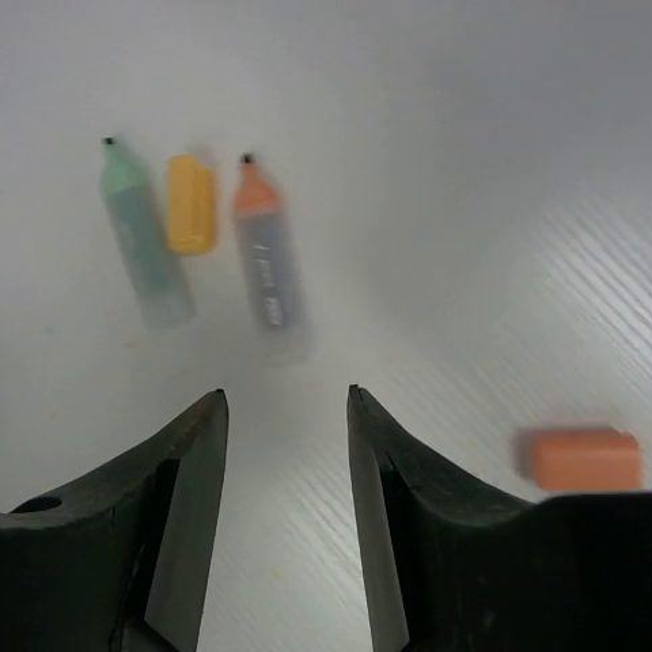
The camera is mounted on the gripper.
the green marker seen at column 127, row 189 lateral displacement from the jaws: left 0.085 m
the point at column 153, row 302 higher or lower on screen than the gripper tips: higher
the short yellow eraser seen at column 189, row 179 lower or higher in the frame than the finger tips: higher
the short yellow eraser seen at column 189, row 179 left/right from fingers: left 0.049 m
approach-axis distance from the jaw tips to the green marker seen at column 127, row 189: 0.149 m
